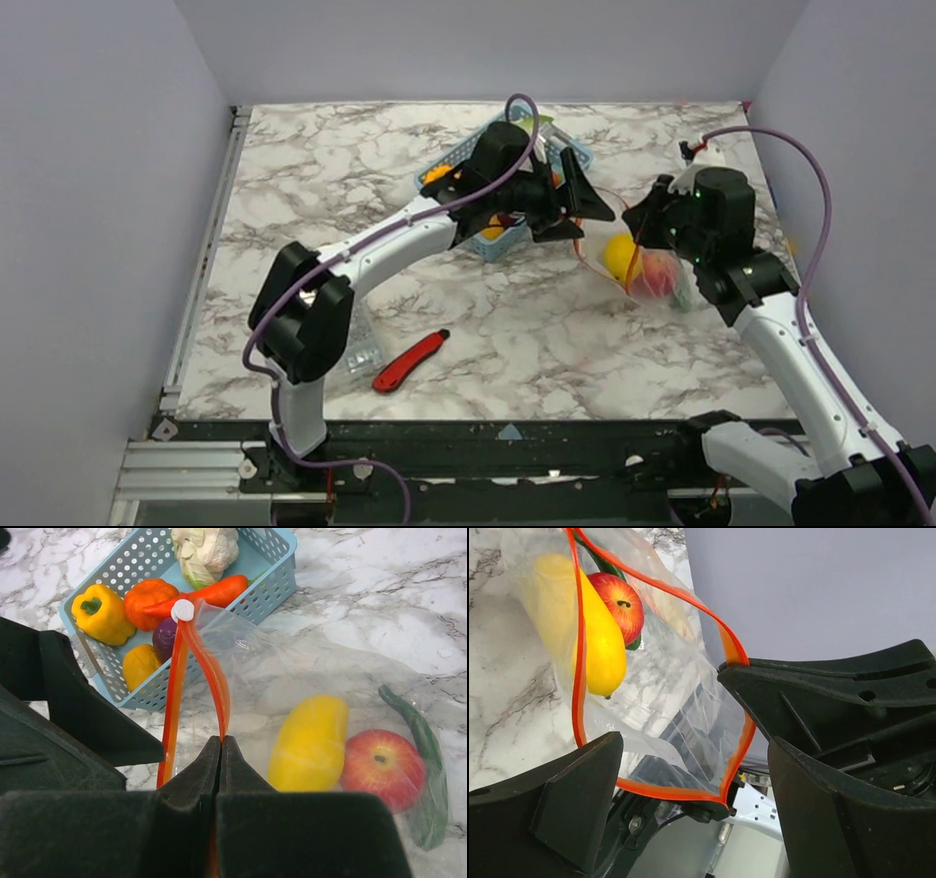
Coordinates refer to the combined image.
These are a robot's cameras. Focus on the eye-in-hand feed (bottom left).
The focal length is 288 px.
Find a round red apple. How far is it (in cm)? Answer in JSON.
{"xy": [383, 769], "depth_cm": 24.4}
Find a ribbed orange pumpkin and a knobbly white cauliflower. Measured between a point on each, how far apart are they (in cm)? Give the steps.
Ribbed orange pumpkin: at (149, 601), depth ≈ 38.6 cm
Knobbly white cauliflower: at (204, 546), depth ≈ 36.2 cm
Offset in the image plane ≈ 9.8 cm
Depth offset = 38.6 - 36.2 = 2.4 cm
Total distance = √(offset in the image plane² + depth offset²) = √(9.8² + 2.4²) = 10.1 cm
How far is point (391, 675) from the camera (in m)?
0.33
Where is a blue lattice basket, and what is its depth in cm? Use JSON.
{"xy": [274, 583], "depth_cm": 34.4}
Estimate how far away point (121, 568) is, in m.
0.43
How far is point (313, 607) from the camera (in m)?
0.38
